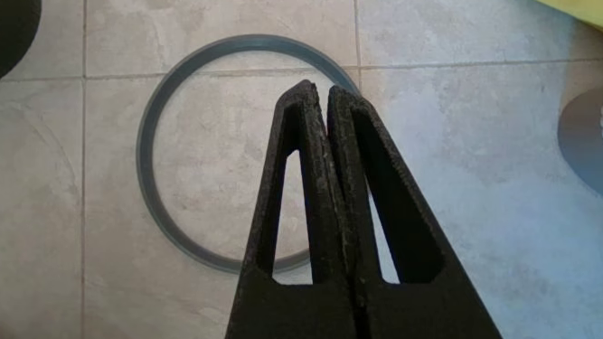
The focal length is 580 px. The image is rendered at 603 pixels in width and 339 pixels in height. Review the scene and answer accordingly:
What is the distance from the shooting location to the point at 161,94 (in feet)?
2.076

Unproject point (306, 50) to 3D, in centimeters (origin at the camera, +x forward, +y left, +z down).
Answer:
(63.4, -0.6, -13.3)

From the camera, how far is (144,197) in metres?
0.626

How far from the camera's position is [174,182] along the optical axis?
631 millimetres

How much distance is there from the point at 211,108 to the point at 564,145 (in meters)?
0.385

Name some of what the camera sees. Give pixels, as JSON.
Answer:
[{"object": "hoop", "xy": [143, 160]}]

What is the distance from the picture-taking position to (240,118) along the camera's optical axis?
63.6 centimetres

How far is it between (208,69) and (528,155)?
366 mm

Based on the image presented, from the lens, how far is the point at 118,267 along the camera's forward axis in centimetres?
62.5

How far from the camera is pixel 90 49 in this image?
63.6cm

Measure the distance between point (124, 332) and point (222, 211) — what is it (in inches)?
6.50

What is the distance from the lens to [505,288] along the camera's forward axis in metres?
0.629

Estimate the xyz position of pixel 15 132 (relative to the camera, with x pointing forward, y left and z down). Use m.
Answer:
(0.630, 0.321, -0.042)

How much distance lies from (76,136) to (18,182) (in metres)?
0.081

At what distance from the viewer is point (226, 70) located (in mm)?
638
